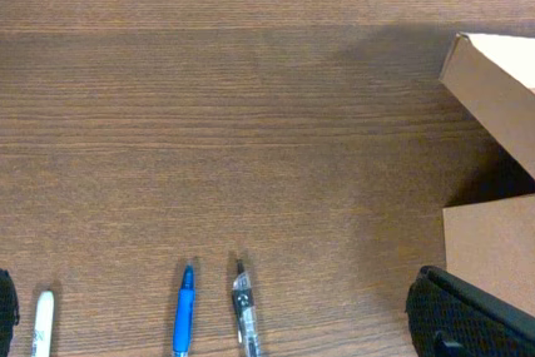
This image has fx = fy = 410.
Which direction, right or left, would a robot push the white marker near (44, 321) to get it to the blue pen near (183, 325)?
right
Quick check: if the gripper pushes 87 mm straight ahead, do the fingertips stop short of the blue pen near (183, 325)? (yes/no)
Yes.
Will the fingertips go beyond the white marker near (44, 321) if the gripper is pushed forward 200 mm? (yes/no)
Yes.
